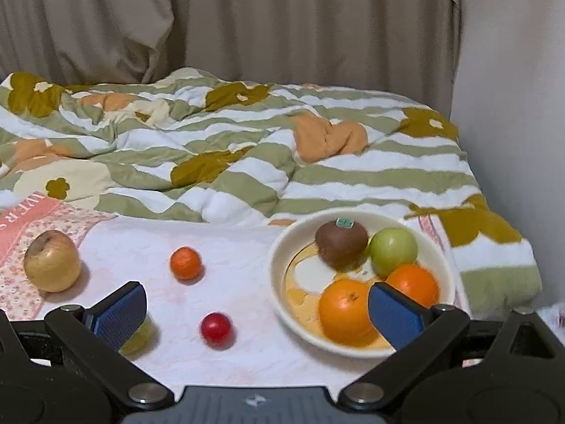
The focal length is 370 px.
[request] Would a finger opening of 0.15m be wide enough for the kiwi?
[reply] yes
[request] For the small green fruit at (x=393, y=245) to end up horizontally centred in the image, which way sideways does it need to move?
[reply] left
